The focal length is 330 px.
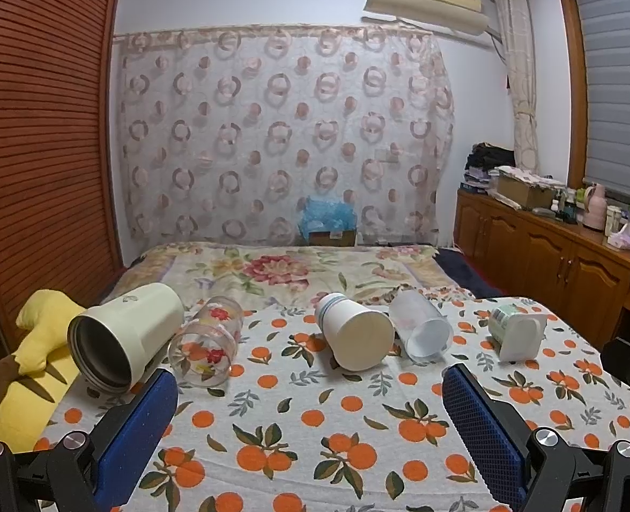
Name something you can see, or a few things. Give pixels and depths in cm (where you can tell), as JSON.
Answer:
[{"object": "square white cup", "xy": [518, 333], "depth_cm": 33.3}, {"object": "white paper cup", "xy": [355, 333], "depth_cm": 32.5}, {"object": "orange-print cloth", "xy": [312, 448], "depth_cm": 23.9}, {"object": "wooden cabinet", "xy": [553, 255], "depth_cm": 134.4}, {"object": "yellow plush toy", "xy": [28, 373]}, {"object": "clear flowered glass", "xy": [207, 341]}]

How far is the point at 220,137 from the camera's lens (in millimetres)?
2028

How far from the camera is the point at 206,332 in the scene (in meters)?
0.299

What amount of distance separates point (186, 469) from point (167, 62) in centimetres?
236.2

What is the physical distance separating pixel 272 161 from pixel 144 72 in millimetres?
1147

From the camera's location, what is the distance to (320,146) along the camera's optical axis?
213.2 cm

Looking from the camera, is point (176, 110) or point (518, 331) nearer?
point (518, 331)

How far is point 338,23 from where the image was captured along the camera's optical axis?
1.858 m

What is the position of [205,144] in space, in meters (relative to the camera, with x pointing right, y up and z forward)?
(-0.727, 0.749, 2.027)

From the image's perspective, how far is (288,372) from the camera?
33.6 centimetres

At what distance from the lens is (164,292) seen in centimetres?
36.7

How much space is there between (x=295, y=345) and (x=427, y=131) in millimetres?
2143

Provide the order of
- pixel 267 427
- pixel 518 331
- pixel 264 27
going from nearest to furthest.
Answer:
1. pixel 267 427
2. pixel 518 331
3. pixel 264 27

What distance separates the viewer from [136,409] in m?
0.080

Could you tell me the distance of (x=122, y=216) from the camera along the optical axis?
2.076 meters

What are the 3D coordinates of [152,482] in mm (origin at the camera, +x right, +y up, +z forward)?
(-127, -174, 188)

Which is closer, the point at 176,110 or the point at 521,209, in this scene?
the point at 521,209

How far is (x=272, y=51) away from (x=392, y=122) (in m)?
0.943
